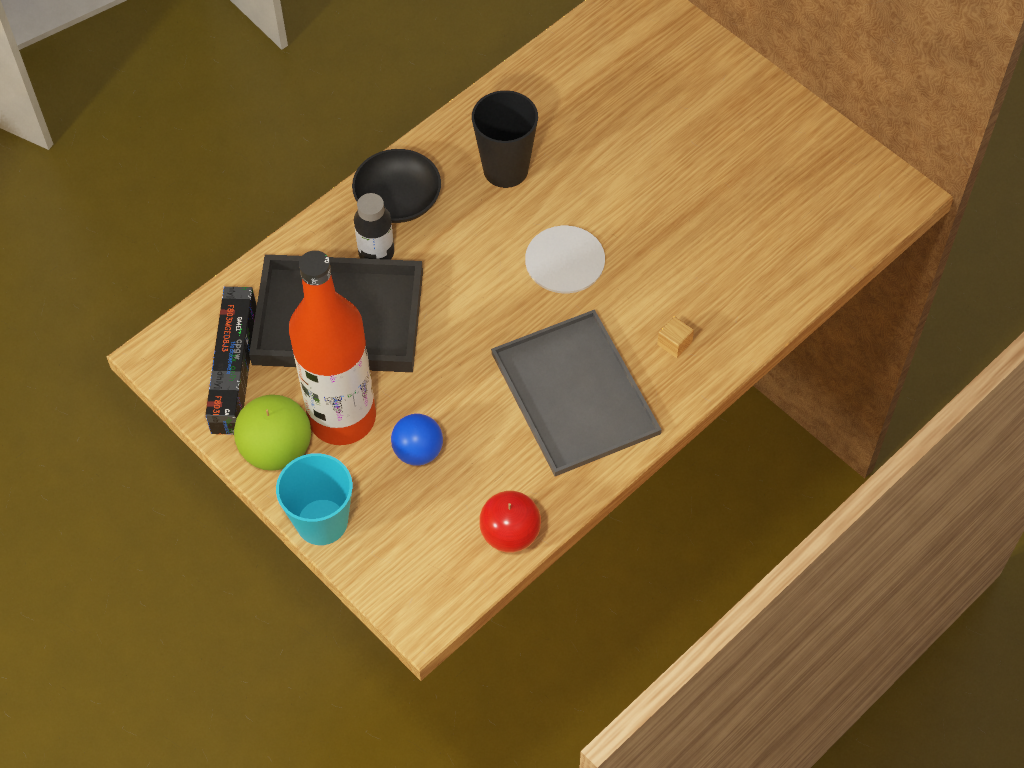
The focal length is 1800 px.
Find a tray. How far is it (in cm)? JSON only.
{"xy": [360, 283], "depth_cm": 209.7}
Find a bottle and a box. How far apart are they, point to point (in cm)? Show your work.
Bottle: pixel (331, 357), depth ≈ 183.3 cm
Box: pixel (231, 359), depth ≈ 199.9 cm
Offset in the image plane ≈ 12.8 cm
Depth offset = 199.9 - 183.3 = 16.6 cm
Total distance = sqrt(offset in the image plane^2 + depth offset^2) = sqrt(12.8^2 + 16.6^2) = 21.0 cm
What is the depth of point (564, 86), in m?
2.25
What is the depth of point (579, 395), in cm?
201.8
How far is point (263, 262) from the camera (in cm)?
208.9
